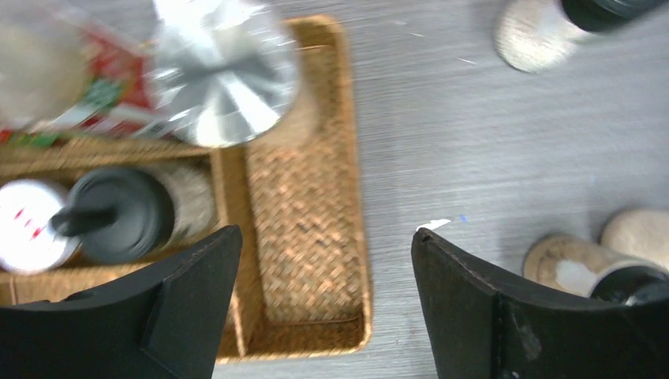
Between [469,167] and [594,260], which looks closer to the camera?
[594,260]

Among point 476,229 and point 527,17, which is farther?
point 476,229

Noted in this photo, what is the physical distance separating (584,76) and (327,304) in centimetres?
30.2

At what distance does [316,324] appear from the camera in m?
0.318

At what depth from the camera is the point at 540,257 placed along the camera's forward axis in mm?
286

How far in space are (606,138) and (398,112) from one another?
0.589 ft

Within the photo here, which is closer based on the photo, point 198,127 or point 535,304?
point 535,304

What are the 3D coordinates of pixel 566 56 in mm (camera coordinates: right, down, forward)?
(201, -117, 288)

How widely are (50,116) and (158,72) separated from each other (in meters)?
0.056

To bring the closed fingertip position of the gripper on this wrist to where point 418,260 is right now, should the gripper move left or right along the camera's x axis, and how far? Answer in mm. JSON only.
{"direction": "right", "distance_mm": 38}

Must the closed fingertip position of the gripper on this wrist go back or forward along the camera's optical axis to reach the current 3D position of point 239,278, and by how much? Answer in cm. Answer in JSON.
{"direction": "forward", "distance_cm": 12.2}

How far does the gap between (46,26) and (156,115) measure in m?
0.083

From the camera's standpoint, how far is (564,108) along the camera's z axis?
29.2 centimetres

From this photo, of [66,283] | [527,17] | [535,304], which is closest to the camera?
[535,304]

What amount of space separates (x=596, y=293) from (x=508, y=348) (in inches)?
7.89

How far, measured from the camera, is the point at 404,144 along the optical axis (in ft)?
0.995

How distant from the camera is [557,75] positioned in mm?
290

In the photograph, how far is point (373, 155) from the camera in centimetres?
30.6

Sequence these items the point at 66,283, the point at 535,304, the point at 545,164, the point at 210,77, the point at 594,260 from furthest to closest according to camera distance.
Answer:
the point at 66,283, the point at 545,164, the point at 594,260, the point at 210,77, the point at 535,304

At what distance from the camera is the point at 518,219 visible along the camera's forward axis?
0.991ft

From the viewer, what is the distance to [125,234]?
0.681ft

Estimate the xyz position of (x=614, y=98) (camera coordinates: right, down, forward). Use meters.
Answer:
(0.243, -0.081, 0.288)

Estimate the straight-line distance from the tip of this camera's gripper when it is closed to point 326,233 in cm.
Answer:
16.5

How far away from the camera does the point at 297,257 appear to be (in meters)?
0.317

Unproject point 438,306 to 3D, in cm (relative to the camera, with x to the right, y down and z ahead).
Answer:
(3.6, 3.8, 11.3)

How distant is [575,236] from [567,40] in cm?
16.4

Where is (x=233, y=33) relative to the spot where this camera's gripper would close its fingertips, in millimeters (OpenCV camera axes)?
(-40, -89, 2)
